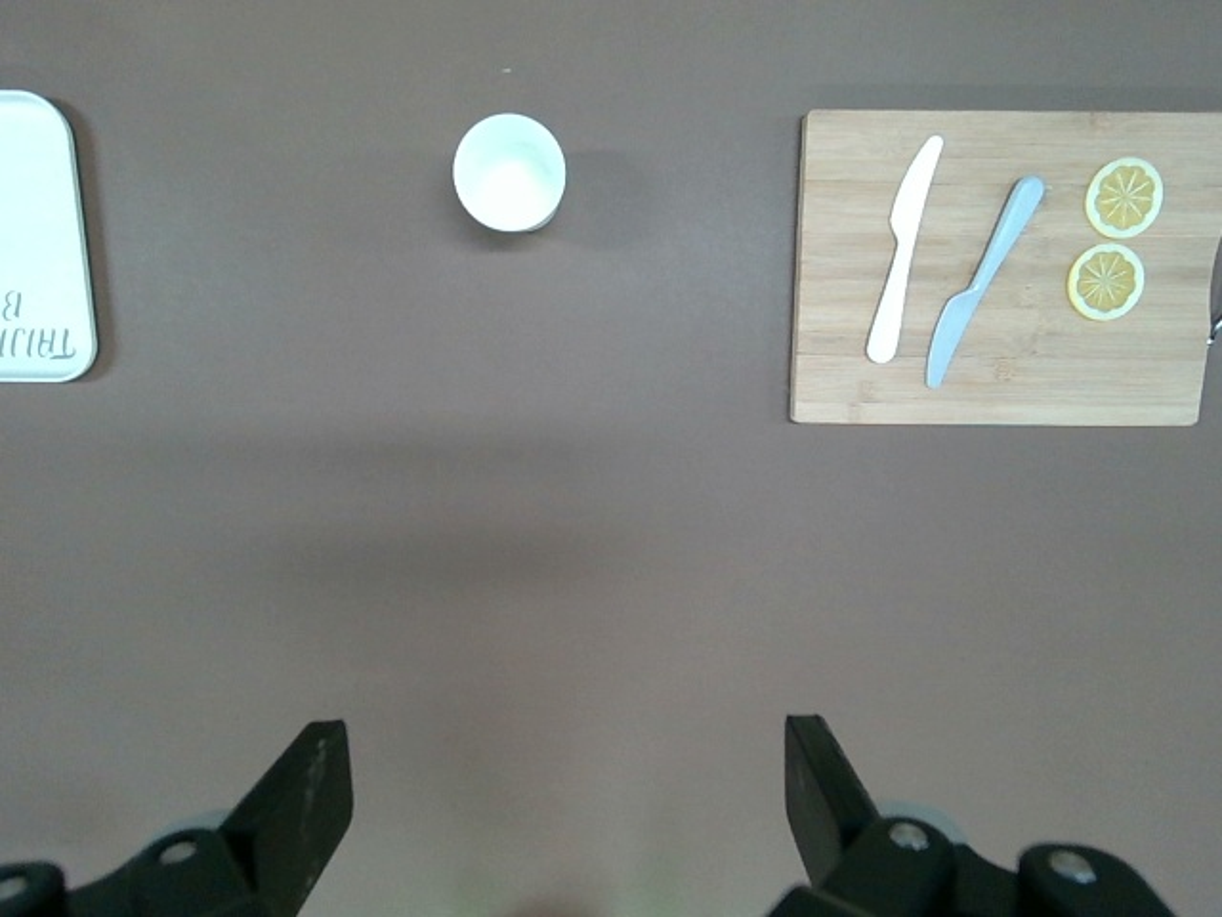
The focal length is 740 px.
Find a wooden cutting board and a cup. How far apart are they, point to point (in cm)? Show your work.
Wooden cutting board: at (1033, 362), depth ≈ 58.6 cm
Cup: at (506, 161), depth ≈ 56.7 cm
Difference in the image plane ≈ 44.4 cm
Depth difference = 58.6 − 56.7 = 1.9 cm
Distance = √(difference in the image plane² + depth difference²) = √(44.4² + 1.9²) = 44.4 cm
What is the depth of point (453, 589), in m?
0.63
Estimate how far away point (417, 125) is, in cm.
57.2
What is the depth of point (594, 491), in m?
0.62
